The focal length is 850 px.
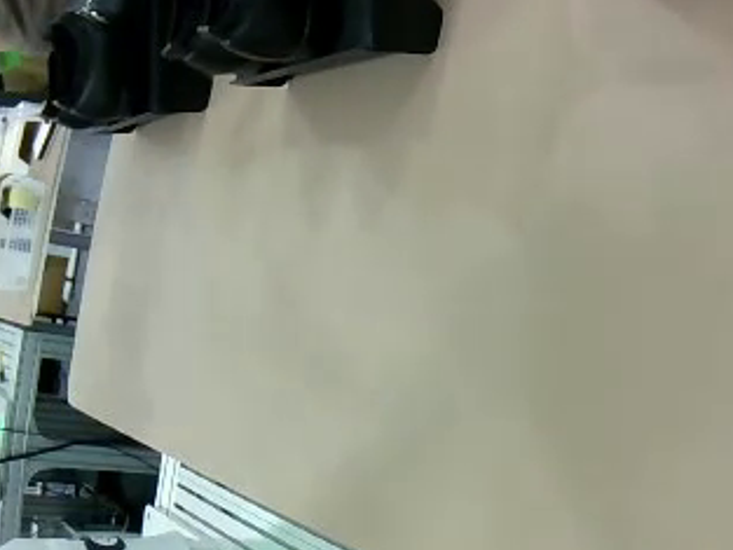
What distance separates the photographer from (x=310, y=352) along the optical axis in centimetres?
71.3

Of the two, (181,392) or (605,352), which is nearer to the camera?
(605,352)

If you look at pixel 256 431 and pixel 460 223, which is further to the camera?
pixel 256 431

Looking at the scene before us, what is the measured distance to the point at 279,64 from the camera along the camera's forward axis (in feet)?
2.273

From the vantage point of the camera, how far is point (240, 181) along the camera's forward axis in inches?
34.27

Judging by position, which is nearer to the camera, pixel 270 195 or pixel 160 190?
pixel 270 195

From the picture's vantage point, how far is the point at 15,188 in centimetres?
217.7

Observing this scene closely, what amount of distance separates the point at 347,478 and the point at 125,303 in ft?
1.732

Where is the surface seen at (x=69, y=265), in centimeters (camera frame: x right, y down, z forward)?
(-75.2, -3.4, 205.4)

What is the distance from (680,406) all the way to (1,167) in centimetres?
234.9

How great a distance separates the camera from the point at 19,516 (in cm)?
206.4

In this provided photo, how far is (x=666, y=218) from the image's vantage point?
0.461 meters

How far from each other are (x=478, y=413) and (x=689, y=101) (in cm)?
24.0

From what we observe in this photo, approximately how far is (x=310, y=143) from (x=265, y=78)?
74 mm

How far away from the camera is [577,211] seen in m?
0.516

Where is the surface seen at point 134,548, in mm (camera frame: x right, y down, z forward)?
(-312, 360, 1055)

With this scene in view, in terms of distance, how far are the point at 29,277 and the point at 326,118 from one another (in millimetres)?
1516

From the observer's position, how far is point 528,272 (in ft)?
1.763

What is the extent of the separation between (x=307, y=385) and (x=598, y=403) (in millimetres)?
295

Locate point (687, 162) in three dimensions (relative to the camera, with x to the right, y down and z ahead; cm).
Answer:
(18.2, -6.7, 45.7)

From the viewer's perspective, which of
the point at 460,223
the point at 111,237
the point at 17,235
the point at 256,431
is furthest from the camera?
the point at 17,235

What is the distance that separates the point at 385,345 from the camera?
2.092 ft

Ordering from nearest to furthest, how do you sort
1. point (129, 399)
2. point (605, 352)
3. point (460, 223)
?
point (605, 352) < point (460, 223) < point (129, 399)
